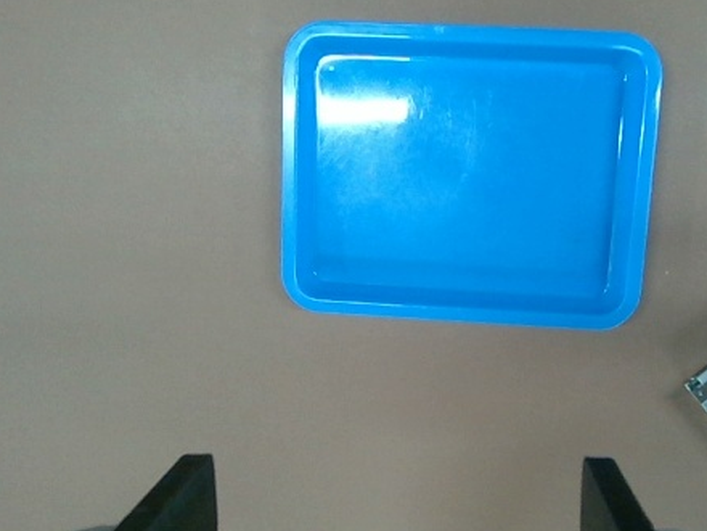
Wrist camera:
With respect to the fingers, the blue plastic tray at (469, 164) is located on the right.
Viewed through the wrist-mounted camera, the blue plastic tray is displaced vertically from the gripper's boresight by 11 cm up.
The approach-axis offset between the TCP and the blue plastic tray is 43 cm.
